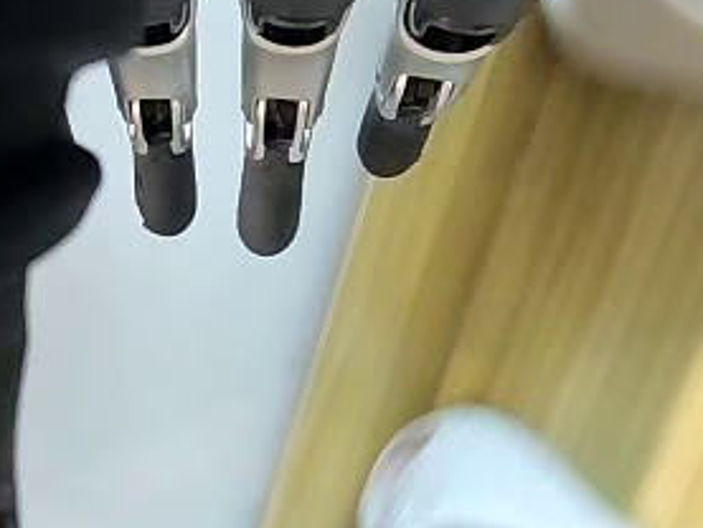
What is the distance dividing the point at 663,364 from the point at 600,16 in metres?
0.130

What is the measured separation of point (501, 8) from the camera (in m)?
0.097

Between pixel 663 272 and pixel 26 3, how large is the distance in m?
0.302

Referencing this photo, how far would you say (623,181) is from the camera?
0.340 metres

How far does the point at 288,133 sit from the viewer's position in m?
0.146

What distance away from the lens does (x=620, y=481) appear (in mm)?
312

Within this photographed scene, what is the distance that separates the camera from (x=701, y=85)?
11.13 inches

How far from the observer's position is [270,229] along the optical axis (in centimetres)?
16.2

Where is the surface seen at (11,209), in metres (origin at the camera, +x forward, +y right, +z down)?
(0.050, -0.024, -0.004)

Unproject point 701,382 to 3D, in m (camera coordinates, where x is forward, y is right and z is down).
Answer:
(0.290, 0.117, 0.040)

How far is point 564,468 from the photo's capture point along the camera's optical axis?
1.113ft

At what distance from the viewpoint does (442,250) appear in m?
0.430

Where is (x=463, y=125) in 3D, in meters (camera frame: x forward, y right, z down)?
(0.410, 0.055, -0.072)

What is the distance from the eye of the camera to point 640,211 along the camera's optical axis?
12.95 inches
